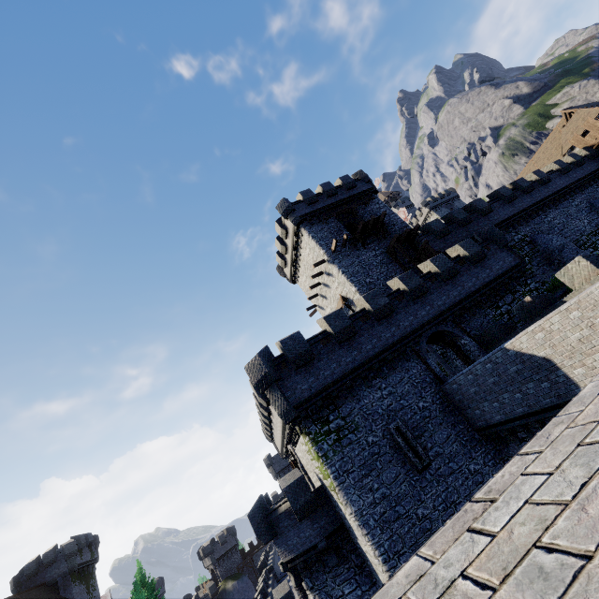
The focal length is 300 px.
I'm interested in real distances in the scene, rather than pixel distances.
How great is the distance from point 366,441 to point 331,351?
4930mm

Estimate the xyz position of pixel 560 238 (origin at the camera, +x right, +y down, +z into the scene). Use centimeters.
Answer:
(2297, -540, 2639)

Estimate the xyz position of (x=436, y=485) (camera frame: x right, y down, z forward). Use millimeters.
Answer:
(6581, 8917, 14375)

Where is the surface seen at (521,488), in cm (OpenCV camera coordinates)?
(94, 80, 127)

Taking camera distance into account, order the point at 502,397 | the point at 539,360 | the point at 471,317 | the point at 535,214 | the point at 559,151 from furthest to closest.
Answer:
1. the point at 559,151
2. the point at 535,214
3. the point at 471,317
4. the point at 502,397
5. the point at 539,360

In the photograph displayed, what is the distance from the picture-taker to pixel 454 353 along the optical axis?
19906 millimetres

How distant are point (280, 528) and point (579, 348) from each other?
17333mm

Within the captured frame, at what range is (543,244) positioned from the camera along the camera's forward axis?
27.0m

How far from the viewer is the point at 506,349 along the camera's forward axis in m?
11.9

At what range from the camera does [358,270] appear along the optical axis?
89.0ft

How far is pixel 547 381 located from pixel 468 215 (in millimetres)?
20972

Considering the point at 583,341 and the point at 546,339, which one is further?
the point at 546,339

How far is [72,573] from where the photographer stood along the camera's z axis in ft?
137

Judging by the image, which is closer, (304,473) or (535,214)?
(304,473)

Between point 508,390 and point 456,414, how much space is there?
4233mm

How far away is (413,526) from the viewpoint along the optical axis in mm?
13461

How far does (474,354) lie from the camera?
60.3ft

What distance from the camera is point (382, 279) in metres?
26.7

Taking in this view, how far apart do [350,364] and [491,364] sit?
22.3ft

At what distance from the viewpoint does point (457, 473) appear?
14703 millimetres

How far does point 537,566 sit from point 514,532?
23 cm

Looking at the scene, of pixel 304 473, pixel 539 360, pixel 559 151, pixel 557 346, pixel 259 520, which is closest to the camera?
pixel 557 346
